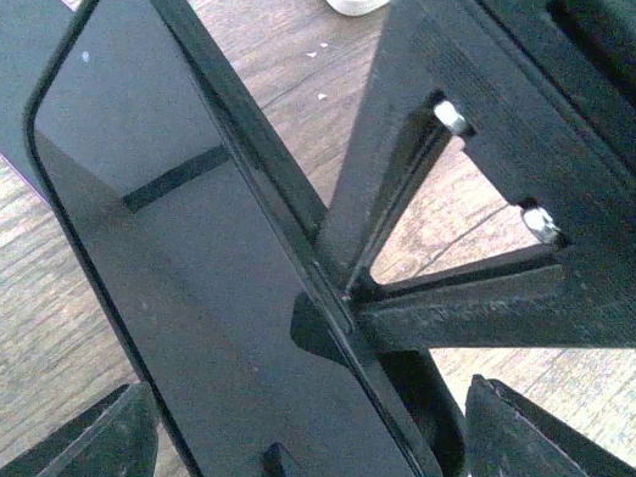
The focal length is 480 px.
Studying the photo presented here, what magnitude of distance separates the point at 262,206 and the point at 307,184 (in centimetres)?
1.4

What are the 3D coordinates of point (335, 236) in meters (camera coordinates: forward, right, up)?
(0.100, 0.004, 0.000)

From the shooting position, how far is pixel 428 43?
6.9 cm

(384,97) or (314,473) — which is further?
(314,473)

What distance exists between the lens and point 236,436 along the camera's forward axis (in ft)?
0.405

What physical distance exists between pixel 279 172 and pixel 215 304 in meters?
0.038

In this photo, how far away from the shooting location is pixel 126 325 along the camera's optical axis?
0.142 m

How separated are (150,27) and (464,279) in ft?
0.303

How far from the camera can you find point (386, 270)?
0.200 metres

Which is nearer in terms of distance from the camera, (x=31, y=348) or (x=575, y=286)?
(x=575, y=286)

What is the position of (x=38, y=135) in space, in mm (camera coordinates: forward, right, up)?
(148, -89, 33)

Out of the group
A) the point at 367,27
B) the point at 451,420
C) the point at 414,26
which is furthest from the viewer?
the point at 367,27

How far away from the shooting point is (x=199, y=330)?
12.5 cm

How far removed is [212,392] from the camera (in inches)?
4.98

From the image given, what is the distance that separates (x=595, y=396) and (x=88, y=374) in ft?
0.650

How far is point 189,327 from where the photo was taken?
127 mm

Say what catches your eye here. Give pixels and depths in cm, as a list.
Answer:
- phone (194,295): 12.4 cm

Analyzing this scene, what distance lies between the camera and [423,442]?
3.77 inches
